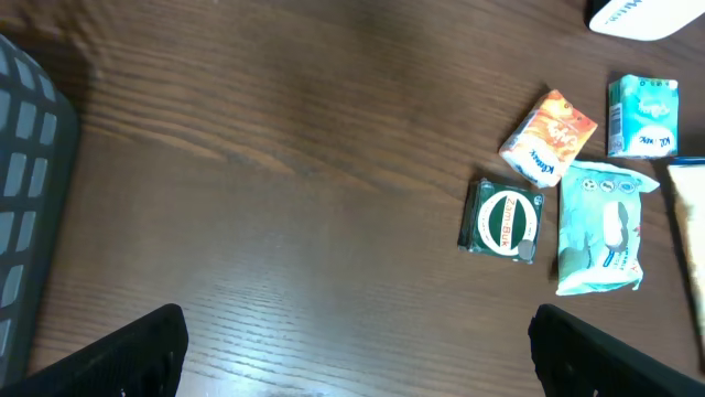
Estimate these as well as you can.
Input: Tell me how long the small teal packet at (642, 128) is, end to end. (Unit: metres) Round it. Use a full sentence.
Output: The longest visible dimension of the small teal packet at (642, 128) is 0.07 m.
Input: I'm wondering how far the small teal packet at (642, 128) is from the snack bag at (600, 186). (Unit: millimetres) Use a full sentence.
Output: A string stretched from the snack bag at (600, 186) to the small teal packet at (642, 128) would measure 73 mm.
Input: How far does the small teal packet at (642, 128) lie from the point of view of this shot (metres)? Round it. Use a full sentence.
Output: The camera sees the small teal packet at (642, 128) at a depth of 0.33 m.
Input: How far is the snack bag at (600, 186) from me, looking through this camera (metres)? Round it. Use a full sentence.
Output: In camera coordinates, the snack bag at (600, 186) has a depth of 0.32 m.
